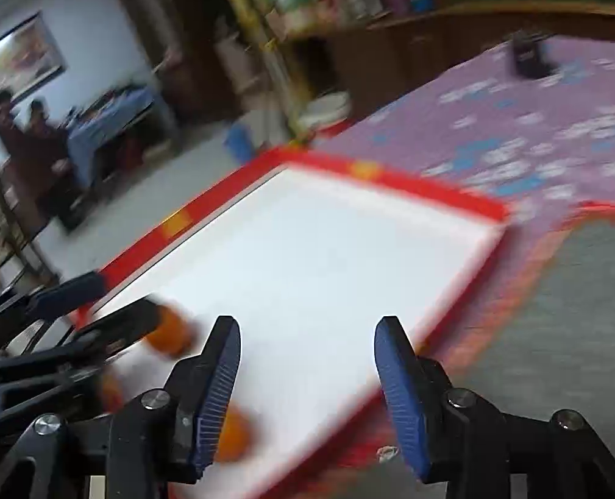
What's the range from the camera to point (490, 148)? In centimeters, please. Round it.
32 centimeters

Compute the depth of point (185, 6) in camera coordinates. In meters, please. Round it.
2.99 meters

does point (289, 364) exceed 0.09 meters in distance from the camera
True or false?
True

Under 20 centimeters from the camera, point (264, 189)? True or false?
False

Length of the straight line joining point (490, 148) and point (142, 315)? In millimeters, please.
322 millimeters

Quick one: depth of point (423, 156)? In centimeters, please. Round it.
35 centimeters

